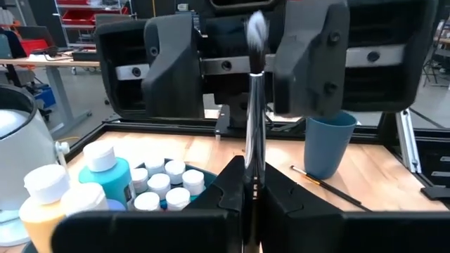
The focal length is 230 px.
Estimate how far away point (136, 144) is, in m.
0.56
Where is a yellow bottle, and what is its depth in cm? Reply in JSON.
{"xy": [41, 213], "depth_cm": 18.3}
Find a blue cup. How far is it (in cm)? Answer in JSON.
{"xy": [328, 131], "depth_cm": 38.6}
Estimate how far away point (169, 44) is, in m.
0.12
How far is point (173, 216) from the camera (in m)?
0.04
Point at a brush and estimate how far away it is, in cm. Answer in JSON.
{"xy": [256, 29], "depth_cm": 6.7}
